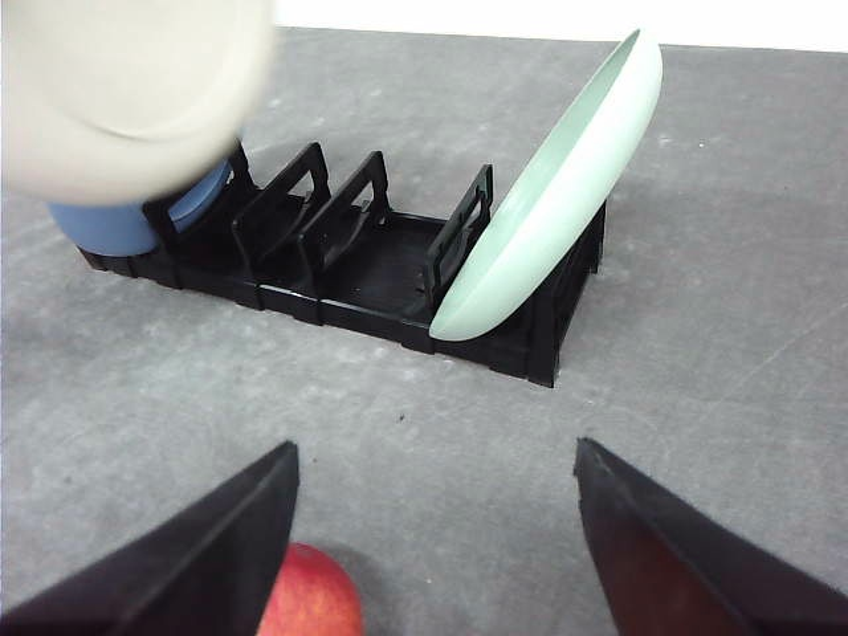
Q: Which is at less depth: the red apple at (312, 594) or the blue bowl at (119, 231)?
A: I'd say the red apple.
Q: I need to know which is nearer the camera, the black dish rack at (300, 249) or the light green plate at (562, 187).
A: The light green plate is the nearer one.
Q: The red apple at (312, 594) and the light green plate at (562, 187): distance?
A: Somewhere around 18.9 cm.
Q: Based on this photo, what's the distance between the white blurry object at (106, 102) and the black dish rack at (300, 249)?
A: I get 13.9 cm.
